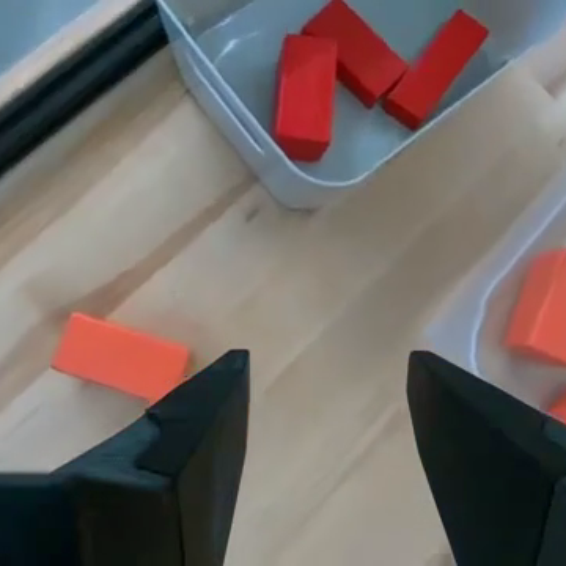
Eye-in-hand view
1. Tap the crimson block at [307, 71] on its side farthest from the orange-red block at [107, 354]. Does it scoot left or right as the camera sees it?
left
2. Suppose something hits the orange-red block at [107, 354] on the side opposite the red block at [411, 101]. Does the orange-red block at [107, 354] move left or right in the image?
right
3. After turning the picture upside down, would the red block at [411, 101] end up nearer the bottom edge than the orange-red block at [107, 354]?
yes
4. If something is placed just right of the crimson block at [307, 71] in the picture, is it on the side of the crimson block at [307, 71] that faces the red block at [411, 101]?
yes
